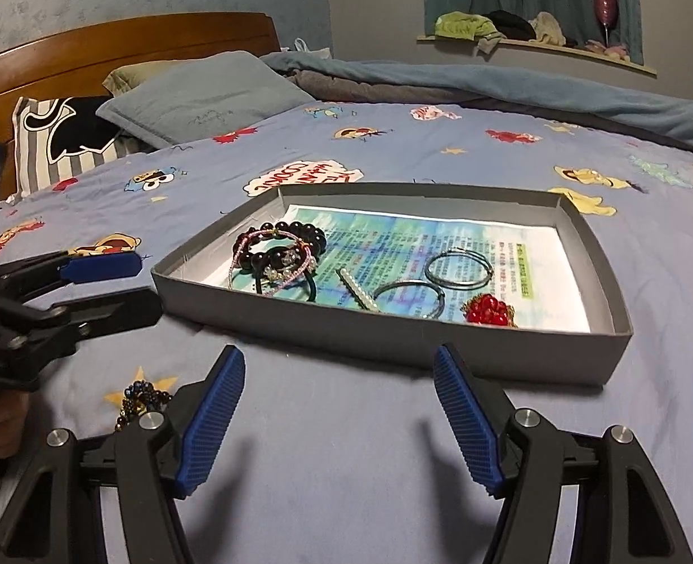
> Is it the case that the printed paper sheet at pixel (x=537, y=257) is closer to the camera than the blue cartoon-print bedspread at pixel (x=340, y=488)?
no
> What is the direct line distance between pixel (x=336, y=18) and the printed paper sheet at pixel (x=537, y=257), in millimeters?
Best guess: 2539 millimeters.
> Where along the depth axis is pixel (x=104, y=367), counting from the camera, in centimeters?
It's 18.4 centimeters away.
